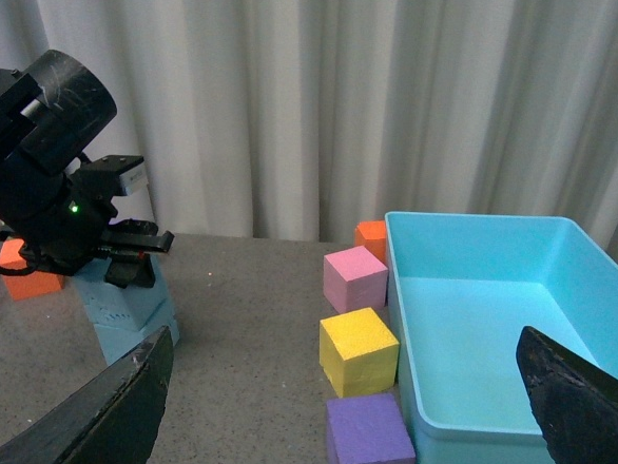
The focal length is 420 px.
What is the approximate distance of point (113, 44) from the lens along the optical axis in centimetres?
57.0

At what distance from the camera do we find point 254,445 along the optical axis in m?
0.372

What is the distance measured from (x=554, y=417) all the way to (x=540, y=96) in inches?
25.66

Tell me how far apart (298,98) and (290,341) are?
0.327 m

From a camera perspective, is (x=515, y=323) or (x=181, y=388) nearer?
(x=181, y=388)

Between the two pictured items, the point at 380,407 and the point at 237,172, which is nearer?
the point at 380,407

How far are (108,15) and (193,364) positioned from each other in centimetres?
46.3

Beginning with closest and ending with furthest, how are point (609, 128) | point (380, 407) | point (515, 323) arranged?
point (380, 407), point (515, 323), point (609, 128)

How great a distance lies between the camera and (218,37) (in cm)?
55.7

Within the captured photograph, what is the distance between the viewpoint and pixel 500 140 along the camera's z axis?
2.164ft

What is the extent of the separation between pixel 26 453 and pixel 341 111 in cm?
62.7

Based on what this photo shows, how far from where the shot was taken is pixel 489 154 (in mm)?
631

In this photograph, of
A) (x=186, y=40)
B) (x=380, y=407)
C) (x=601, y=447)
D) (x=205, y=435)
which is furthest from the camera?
(x=186, y=40)

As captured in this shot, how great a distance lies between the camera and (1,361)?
46.0cm

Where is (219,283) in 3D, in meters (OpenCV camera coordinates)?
(-0.126, 0.073, 0.591)

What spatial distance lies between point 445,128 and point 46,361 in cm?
60.8

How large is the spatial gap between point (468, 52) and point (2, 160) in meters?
0.543

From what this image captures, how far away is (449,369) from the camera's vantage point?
1.470ft

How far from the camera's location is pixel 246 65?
1.978ft

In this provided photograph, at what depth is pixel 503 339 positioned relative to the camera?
19.28 inches

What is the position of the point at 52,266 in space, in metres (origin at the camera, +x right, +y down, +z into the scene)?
(-0.226, 0.030, 0.362)

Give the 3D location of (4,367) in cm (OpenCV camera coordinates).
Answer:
(-33.6, 15.0, 45.1)

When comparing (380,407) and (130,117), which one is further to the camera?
(130,117)
